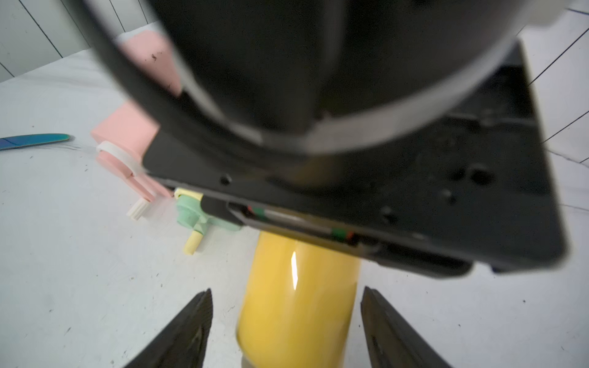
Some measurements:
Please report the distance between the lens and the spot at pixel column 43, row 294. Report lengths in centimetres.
approximately 16.9 centimetres

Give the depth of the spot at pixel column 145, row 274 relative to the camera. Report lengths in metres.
approximately 0.183 metres

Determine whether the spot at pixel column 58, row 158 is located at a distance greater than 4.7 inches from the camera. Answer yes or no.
yes

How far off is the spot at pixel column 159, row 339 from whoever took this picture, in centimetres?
approximately 6.7 centimetres

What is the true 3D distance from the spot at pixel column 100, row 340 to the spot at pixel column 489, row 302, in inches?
approximately 13.3 inches

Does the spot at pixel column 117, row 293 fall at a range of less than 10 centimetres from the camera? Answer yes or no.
no

